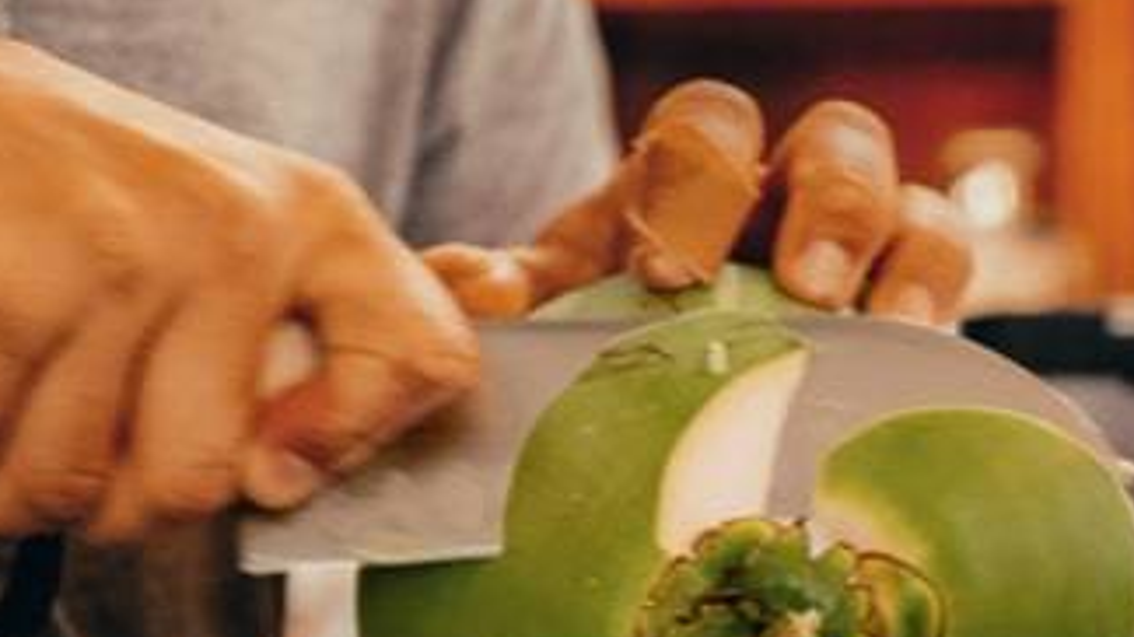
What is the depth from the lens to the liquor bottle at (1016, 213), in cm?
280.1
